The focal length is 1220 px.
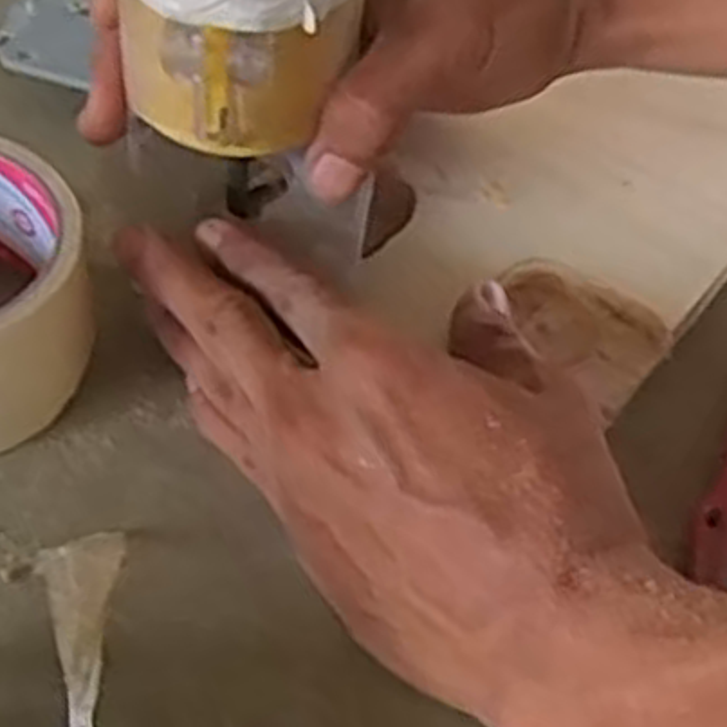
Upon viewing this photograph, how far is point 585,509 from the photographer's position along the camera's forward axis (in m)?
0.289

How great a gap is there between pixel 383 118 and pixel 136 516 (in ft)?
0.438

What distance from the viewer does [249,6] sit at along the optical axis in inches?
12.66

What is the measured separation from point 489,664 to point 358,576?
0.044m

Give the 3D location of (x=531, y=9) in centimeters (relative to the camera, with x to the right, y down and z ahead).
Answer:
(5.1, -10.7, 38.0)

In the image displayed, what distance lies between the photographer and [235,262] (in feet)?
1.176

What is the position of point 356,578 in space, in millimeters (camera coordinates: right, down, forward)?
(-2, 55, 308)

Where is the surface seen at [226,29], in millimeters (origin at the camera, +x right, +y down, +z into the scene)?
(-35, -86, 325)

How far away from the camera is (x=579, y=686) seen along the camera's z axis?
0.258 m

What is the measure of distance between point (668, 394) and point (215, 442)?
14.8 centimetres

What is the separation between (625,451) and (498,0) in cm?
14.2

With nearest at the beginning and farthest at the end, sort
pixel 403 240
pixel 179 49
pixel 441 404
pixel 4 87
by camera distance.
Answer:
pixel 441 404 → pixel 179 49 → pixel 403 240 → pixel 4 87

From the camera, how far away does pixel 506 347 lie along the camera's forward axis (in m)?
0.354

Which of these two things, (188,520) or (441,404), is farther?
(188,520)

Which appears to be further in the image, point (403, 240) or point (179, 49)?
point (403, 240)

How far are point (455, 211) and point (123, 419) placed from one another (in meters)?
0.132

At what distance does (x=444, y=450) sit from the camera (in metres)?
0.295

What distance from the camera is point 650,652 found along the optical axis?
0.808 feet

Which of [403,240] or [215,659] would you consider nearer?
[215,659]

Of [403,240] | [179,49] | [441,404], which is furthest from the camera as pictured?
[403,240]

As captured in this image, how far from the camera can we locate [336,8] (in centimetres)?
33.9

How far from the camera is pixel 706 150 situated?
0.453m

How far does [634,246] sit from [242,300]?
14.6 cm
